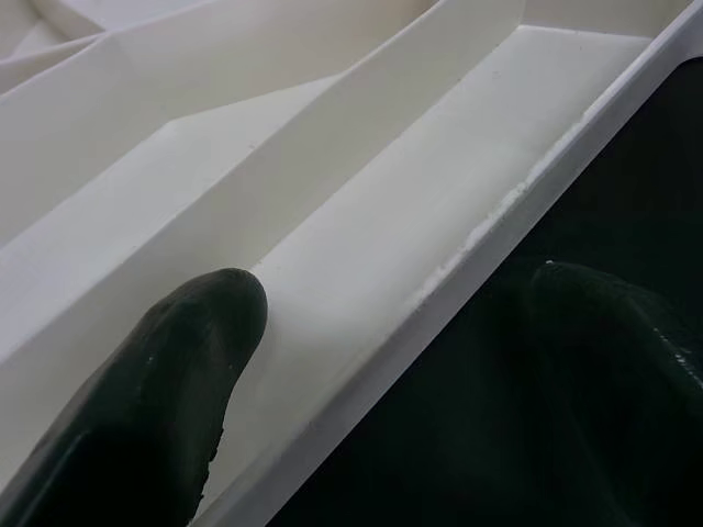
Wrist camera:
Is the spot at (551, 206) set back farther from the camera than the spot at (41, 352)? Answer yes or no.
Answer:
yes
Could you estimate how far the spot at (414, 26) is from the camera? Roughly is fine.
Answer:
5in
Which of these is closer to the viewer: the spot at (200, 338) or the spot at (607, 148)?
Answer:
the spot at (200, 338)
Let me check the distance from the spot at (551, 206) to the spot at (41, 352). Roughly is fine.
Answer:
5in
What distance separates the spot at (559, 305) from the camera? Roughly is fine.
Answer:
3in
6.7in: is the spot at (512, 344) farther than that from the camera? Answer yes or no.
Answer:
no
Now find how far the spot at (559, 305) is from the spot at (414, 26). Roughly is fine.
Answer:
4in
